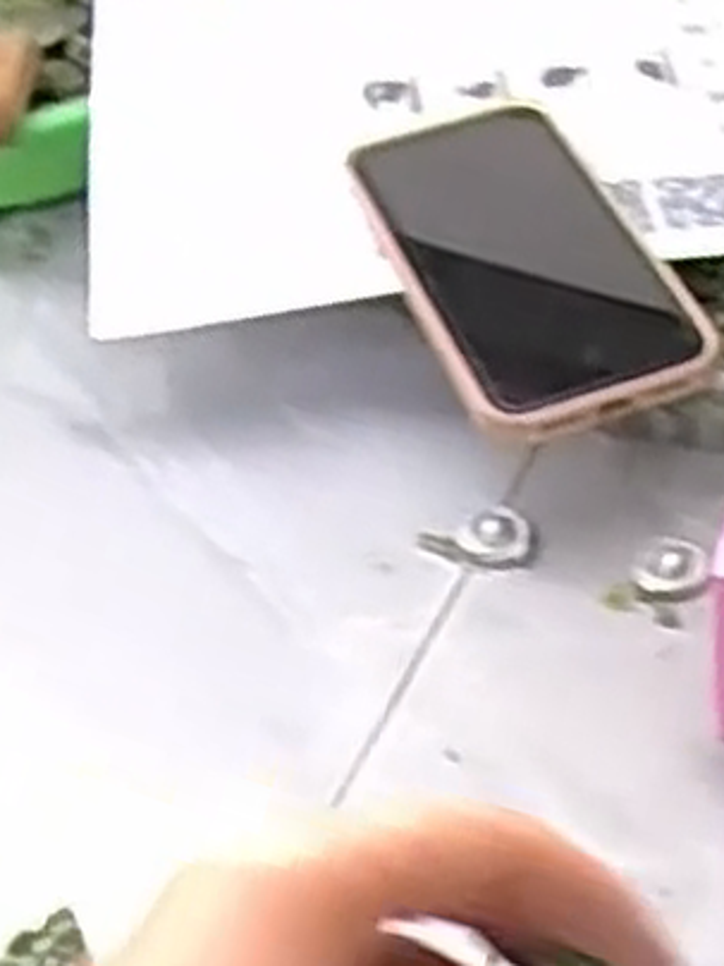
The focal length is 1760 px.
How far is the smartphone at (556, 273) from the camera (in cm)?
56.6
